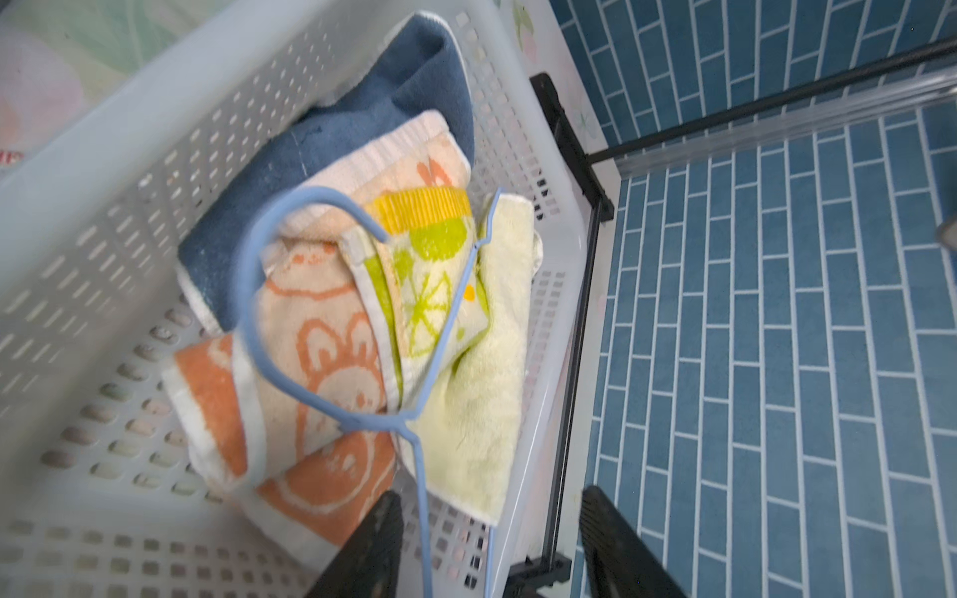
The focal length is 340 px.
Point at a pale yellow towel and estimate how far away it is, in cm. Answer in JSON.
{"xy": [482, 363], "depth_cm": 23.9}
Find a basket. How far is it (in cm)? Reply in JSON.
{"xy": [103, 208], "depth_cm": 9.4}
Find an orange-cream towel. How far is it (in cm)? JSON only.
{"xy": [312, 351], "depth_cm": 15.1}
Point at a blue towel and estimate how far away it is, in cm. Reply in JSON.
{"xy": [363, 120], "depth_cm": 21.0}
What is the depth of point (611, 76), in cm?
64.5
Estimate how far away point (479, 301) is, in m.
0.238
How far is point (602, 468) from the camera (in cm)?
63.7
